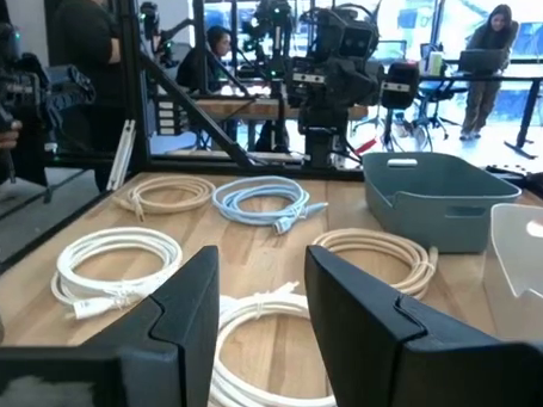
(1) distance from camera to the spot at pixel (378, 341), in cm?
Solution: Around 7.2cm
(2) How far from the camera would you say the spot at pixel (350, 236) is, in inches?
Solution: Around 20.7in
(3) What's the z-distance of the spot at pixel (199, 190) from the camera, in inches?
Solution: Around 27.0in
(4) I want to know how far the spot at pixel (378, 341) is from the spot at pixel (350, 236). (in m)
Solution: Around 0.460m
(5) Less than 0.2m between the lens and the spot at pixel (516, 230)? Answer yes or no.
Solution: No
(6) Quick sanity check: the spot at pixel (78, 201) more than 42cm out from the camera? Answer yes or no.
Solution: Yes
